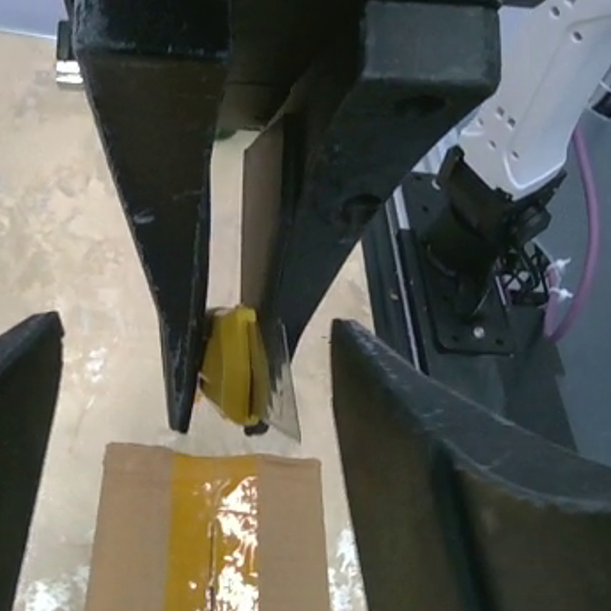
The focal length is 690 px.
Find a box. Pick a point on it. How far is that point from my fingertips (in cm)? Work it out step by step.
Where the fingertips would meet: pixel (192, 332), depth: about 14.8 cm
Box: pixel (209, 544), depth: about 31.8 cm
Forward = object depth - fingertip depth = 31.8 - 14.8 = 17.0 cm
Right of the fingertips: about -0.2 cm
Down from the fingertips: about 12.7 cm
Straight-line distance = sqrt(forward^2 + right^2 + down^2) = sqrt(17.0^2 + (-0.2)^2 + 12.7^2) = 21.2 cm
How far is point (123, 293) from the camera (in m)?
0.56
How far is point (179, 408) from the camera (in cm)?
17.2
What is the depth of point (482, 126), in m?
0.49
